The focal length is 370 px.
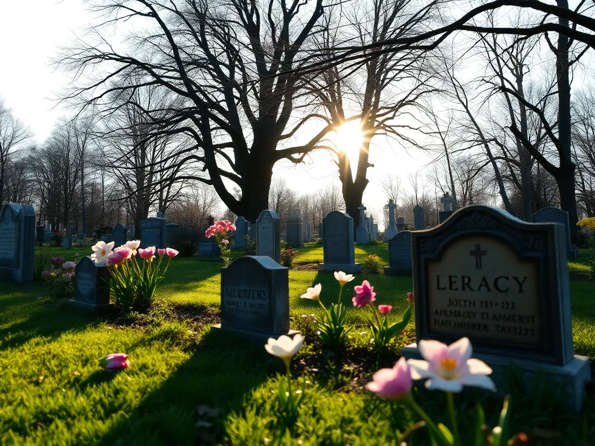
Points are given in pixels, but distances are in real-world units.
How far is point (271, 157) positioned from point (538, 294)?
1671cm

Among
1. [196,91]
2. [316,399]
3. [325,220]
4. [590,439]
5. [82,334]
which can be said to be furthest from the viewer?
[196,91]

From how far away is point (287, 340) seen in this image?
205cm

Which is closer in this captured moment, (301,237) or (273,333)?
(273,333)

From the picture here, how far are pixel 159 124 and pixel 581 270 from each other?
50.7 feet

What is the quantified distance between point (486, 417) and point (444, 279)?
1.08 meters

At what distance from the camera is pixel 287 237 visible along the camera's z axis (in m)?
25.1

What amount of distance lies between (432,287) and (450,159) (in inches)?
863

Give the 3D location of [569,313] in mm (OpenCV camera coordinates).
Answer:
(1960, 652, 2675)

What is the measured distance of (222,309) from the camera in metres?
4.39

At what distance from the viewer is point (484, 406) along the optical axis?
2.39 metres

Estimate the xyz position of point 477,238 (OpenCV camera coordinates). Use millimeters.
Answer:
(1406, 124, 2901)

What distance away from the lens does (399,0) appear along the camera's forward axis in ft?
48.7

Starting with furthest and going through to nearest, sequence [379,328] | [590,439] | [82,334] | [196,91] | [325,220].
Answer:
1. [196,91]
2. [325,220]
3. [82,334]
4. [379,328]
5. [590,439]

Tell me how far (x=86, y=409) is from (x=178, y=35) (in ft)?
56.5

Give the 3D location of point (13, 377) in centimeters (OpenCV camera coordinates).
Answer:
(-235, 128, 311)

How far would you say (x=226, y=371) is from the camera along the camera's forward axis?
310 cm

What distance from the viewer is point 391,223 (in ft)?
105

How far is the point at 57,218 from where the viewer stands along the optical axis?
44.6 metres

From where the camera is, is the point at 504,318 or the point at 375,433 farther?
the point at 504,318

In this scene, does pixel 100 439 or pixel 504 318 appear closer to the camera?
pixel 100 439

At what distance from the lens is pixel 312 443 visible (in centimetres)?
195

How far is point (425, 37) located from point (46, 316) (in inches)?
270
